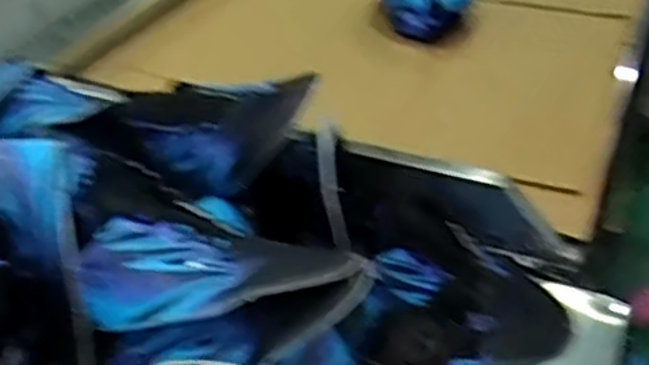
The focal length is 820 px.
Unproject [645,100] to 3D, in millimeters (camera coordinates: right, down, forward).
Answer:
(891, -227, 2268)

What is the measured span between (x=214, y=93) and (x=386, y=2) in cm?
42.5

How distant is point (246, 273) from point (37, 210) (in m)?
0.16

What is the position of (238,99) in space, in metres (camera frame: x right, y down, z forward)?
(-0.077, -0.075, 0.741)

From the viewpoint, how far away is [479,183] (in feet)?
2.51

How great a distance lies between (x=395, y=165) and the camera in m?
0.79

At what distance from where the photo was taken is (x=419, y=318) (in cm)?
60.8

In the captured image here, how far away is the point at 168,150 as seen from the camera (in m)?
0.73

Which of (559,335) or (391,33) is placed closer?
(559,335)

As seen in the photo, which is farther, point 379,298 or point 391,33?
point 391,33

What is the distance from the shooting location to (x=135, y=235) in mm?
560

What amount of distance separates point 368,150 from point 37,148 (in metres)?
0.31

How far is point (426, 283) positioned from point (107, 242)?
26.7 centimetres

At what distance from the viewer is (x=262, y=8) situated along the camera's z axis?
56.46 inches

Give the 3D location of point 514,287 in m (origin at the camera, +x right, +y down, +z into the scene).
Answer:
(0.169, 0.093, 0.731)

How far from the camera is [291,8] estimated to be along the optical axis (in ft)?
4.61

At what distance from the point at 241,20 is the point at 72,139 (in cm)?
75.9

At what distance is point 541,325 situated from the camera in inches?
28.03

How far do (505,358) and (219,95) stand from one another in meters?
0.34

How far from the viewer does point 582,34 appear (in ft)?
3.85
